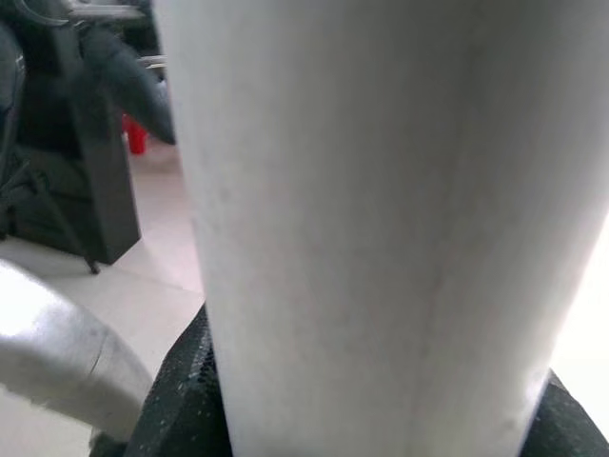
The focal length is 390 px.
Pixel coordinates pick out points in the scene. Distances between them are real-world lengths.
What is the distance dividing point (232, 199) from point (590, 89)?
0.04 m

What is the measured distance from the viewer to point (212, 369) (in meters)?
0.06

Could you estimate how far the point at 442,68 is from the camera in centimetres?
3.9

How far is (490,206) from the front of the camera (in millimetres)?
43

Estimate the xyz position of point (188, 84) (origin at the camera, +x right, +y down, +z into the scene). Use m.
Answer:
(-0.014, -0.017, 0.047)

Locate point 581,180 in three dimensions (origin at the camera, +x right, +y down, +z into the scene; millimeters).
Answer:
(32, -5, 44)

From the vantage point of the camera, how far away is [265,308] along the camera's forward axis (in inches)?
2.08

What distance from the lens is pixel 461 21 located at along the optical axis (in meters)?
0.04

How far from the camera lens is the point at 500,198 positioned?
0.141 ft

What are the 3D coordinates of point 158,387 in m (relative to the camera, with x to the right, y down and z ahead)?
(-0.024, 0.026, 0.062)

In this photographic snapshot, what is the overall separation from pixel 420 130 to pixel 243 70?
0.02 meters

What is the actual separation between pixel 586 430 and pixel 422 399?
2.9 centimetres

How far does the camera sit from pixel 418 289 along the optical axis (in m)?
0.05

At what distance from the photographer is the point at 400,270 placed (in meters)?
0.05

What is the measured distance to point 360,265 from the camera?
47 millimetres

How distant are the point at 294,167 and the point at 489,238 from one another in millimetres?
24

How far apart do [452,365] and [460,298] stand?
11 millimetres
